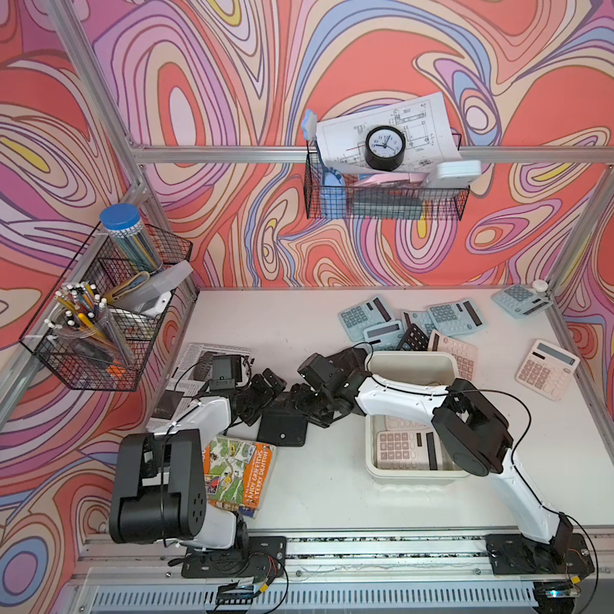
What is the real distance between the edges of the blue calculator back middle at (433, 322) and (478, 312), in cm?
14.6
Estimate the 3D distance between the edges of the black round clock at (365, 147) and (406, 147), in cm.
8.6
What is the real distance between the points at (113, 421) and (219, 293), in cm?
53.4
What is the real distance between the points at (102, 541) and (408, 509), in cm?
64.8
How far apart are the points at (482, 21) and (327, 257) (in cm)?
67.6
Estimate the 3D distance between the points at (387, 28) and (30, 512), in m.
1.110
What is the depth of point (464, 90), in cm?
83.6
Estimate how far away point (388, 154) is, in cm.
79.8
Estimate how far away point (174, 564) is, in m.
0.722
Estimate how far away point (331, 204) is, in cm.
82.8
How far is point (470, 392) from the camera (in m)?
0.585
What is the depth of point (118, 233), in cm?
71.0
